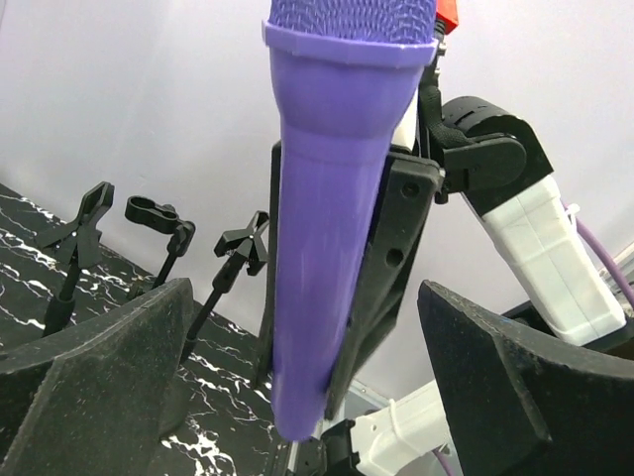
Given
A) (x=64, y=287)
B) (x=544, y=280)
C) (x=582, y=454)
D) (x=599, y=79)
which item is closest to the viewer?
(x=582, y=454)

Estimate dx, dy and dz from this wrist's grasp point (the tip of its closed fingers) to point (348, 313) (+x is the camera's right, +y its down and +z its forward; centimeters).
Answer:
(1.9, 1.4, 2.0)

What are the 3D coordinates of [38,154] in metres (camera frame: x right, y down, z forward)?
(-0.489, -0.157, 0.690)

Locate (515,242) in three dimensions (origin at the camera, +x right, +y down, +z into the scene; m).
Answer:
(0.159, 0.001, 0.297)

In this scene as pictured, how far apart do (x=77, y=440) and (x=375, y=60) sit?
0.106 m

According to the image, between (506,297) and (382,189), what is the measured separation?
0.609 m

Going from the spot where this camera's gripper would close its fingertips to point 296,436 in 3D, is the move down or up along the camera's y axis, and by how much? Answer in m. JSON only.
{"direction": "down", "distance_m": 0.084}

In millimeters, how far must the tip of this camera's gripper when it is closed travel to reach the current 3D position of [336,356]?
47

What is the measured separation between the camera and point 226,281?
1.323 ft

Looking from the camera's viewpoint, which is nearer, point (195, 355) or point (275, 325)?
point (275, 325)

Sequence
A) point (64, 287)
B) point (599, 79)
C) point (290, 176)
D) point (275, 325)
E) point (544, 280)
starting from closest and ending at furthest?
point (290, 176), point (275, 325), point (544, 280), point (64, 287), point (599, 79)

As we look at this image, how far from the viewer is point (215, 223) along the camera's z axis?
693 mm

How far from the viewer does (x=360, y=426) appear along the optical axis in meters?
0.482

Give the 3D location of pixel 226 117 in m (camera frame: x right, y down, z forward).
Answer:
(-0.134, -0.198, 0.621)

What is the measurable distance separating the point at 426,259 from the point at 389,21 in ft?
2.020

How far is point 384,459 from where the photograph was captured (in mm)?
449

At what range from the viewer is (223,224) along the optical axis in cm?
69.1

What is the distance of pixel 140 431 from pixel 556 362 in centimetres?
9.9

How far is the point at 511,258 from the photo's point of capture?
30.8 cm

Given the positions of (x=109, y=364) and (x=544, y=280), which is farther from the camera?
(x=544, y=280)

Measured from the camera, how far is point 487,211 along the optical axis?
0.283 m

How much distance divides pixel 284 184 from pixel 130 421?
8.3 cm

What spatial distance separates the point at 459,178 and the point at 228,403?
50.5 cm

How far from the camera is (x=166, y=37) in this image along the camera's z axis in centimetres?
58.8

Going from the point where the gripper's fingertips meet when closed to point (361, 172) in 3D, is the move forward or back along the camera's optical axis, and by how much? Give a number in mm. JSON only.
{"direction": "back", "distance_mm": 28}

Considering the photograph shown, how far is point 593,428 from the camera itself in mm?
60

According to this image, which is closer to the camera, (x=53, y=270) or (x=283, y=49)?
(x=283, y=49)
